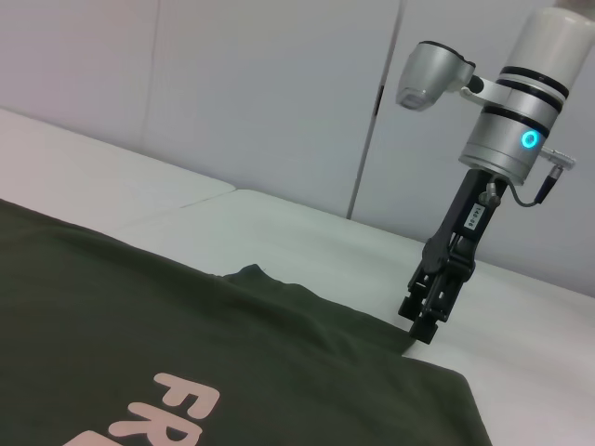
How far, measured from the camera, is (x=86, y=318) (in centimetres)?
43.7

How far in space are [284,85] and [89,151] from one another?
0.335 m

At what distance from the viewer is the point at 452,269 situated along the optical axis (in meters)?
0.457

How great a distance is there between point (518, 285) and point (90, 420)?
570 millimetres

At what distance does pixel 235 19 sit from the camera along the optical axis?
0.864 meters

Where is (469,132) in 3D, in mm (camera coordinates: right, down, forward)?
(243, -129, 780)

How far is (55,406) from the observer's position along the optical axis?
13.32 inches

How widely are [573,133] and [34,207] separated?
2.175 ft

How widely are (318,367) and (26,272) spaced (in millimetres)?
261

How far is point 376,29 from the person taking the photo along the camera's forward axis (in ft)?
2.599

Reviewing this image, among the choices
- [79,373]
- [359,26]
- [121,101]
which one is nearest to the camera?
[79,373]

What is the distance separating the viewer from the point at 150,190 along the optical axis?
796 mm

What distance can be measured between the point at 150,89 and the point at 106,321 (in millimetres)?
599

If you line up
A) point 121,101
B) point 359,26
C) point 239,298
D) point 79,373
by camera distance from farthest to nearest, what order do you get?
point 121,101
point 359,26
point 239,298
point 79,373

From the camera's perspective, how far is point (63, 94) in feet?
3.318

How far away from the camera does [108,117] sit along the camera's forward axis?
0.991 meters

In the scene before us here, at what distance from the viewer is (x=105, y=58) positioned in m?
0.963

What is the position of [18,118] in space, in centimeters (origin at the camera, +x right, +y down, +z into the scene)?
(-48.4, -19.2, 101.6)

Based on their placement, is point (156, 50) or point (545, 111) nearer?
point (545, 111)

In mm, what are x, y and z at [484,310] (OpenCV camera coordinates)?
(213, 93, 627)

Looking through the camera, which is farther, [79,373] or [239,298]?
[239,298]

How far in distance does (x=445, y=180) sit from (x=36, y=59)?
73.6 cm

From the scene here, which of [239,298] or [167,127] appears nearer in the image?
[239,298]
